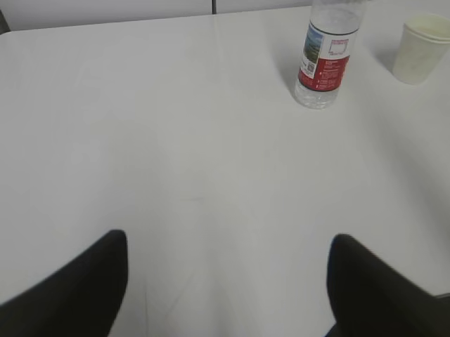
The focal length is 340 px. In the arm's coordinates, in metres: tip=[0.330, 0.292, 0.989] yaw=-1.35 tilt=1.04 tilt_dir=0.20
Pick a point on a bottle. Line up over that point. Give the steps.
Bottle: at (325, 53)
Where the gripper would land: below the picture
Gap right in the picture ≈ 0.124 m
Gap up in the picture ≈ 0.330 m
Picture right, in the arm's axes = (cos(yaw), sin(yaw)) = (cos(-1.35), sin(-1.35)) = (0.219, -0.976)
Picture up, in the arm's axes = (-sin(yaw), cos(yaw)) = (0.976, 0.219)
Move = gap right · picture right + gap up · picture up = 0.124 · (0.219, -0.976) + 0.330 · (0.976, 0.219) = (0.349, -0.049) m
New position = tip + move = (0.330, 0.292) + (0.349, -0.049) = (0.679, 0.243) m
Distance to move = √(0.349² + (-0.049)²) = 0.352 m
Lined up already (within 0.02 m)? 0.352 ≥ 0.02, so no
